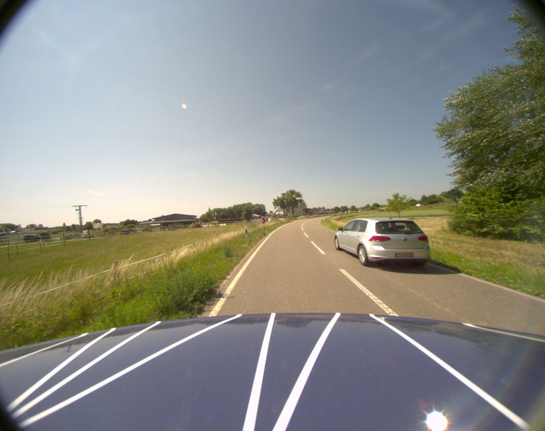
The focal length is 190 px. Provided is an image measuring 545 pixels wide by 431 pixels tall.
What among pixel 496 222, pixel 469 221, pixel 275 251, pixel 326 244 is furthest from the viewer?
pixel 469 221

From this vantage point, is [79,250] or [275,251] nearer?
[275,251]

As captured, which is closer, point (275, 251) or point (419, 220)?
point (275, 251)

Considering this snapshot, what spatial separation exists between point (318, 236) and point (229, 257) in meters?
9.26

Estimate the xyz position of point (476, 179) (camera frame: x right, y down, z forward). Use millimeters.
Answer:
(15264, -2870, 14421)

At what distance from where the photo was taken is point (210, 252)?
9.58 m

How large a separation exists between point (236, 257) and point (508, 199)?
1846cm

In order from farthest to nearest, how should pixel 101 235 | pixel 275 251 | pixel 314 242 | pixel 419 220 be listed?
pixel 101 235 > pixel 419 220 > pixel 314 242 > pixel 275 251

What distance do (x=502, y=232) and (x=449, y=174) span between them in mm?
5488

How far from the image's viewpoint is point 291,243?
1099 centimetres

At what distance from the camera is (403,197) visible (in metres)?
46.0

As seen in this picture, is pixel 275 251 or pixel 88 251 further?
pixel 88 251

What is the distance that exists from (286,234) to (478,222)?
13745 mm

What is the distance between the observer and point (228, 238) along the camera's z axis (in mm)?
13036

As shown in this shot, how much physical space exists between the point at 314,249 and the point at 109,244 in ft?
113

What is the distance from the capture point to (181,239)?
29.4 m

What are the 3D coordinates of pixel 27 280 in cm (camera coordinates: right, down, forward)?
(-1394, 353, 1086)

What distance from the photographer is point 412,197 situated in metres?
44.7

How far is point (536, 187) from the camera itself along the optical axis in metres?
11.9

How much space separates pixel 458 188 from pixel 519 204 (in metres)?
5.27

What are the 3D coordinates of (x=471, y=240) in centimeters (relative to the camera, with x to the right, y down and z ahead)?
(388, 43, 374)

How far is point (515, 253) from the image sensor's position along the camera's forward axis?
10.0 metres

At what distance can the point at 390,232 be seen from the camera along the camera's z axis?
4.66m
